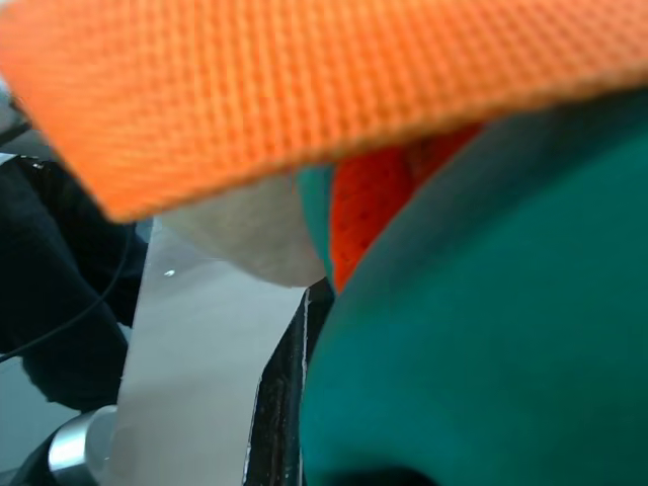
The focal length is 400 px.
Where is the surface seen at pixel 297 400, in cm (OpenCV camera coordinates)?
(-0.3, 2.5, 6.4)

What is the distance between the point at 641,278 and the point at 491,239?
1.4 centimetres

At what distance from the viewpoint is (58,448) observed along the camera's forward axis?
1.193 feet

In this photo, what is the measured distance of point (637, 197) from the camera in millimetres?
39

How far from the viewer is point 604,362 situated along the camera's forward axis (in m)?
0.041

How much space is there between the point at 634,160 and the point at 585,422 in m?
0.028

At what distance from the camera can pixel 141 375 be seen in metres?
0.311

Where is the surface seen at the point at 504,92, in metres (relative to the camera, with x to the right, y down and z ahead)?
(0.016, -0.013, 0.033)

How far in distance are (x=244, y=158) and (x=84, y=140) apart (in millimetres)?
15

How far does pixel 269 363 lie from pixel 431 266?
0.127 feet

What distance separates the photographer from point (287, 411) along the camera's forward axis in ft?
0.208

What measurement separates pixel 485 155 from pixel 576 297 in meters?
0.019

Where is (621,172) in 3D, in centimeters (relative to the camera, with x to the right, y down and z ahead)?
(3.0, -0.7, 3.9)

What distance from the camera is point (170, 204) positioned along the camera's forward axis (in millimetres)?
33

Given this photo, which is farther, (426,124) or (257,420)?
(257,420)

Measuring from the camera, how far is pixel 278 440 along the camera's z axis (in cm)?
6.1

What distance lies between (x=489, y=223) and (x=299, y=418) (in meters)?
0.039

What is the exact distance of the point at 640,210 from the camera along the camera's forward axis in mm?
39

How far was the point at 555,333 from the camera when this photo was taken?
4.3 cm

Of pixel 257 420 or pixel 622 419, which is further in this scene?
pixel 257 420
